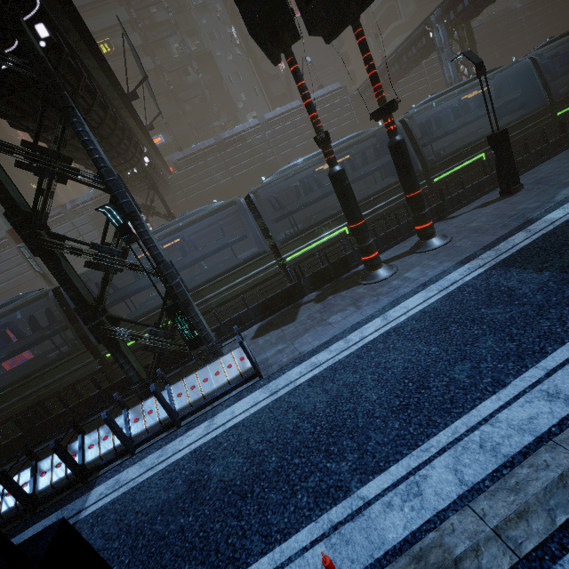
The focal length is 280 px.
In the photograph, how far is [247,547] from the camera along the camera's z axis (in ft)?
12.3

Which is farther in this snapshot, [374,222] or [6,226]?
[6,226]

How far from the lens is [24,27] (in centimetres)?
732

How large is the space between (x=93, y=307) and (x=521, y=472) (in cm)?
998

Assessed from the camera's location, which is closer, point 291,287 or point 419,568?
point 419,568

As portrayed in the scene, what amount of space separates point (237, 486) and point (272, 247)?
10250 millimetres

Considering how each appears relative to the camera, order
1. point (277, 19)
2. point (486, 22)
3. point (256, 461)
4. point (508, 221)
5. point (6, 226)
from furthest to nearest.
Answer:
point (486, 22) > point (6, 226) > point (508, 221) > point (277, 19) > point (256, 461)

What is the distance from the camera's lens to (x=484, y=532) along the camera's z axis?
2830mm

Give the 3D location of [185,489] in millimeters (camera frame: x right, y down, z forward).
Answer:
(-1793, 3706, 5145)

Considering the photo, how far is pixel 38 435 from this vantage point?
9922 millimetres

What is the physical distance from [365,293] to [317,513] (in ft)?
21.3

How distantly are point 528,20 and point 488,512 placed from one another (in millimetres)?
64747

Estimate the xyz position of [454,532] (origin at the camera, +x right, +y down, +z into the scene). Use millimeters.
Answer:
(1754, 2551, 2932)

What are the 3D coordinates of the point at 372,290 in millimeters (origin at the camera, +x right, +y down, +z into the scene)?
(2847, 188, 9250)

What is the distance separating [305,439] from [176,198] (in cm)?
3354

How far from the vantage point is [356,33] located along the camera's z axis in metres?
8.73

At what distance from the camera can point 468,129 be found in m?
23.8

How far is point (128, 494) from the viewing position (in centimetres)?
570

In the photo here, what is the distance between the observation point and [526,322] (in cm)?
507

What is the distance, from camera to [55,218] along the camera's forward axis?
30.9 metres

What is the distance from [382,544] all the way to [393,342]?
3739mm

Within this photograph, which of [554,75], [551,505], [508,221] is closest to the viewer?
[551,505]

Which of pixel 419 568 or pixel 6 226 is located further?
pixel 6 226
